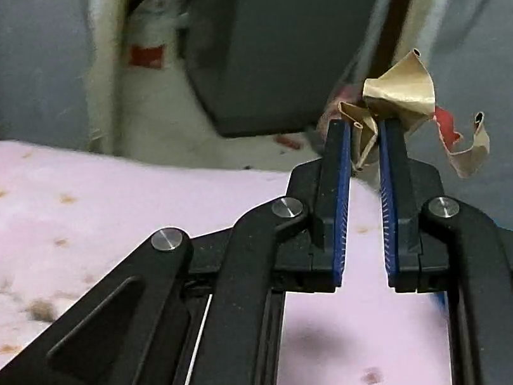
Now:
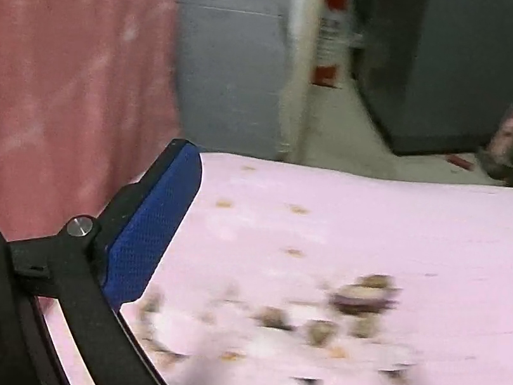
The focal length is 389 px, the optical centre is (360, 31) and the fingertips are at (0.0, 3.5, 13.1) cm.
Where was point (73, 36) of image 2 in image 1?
out of view
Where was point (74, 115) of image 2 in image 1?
out of view
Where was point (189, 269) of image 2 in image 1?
out of view
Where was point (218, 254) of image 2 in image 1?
out of view
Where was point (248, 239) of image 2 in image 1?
[20, 229]
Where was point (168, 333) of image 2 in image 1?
out of view
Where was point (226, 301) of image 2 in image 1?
[1, 293]
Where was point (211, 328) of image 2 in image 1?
out of view
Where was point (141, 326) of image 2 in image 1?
out of view
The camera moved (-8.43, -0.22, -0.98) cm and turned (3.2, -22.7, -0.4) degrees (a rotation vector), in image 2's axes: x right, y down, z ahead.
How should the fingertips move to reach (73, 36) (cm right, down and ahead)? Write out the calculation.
Match in image 1: out of view, so can't triangulate
Estimated depth ≈ 24.6 cm
Right of the camera ≈ -22.7 cm
Down from the camera ≈ 0.4 cm
From the fingertips = (right, down, depth) - fingertips = (-22.7, 0.4, 24.6) - (0.0, 3.5, 13.1) = (-22.7, -3.1, 11.5) cm
Would the fingertips close on that exact spot? no
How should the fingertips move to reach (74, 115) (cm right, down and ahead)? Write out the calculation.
Match in image 1: out of view, so can't triangulate
Estimated depth ≈ 25.2 cm
Right of the camera ≈ -23.6 cm
Down from the camera ≈ 6.9 cm
From the fingertips = (right, down, depth) - fingertips = (-23.6, 6.9, 25.2) - (0.0, 3.5, 13.1) = (-23.6, 3.4, 12.1) cm
Would the fingertips close on that exact spot? no
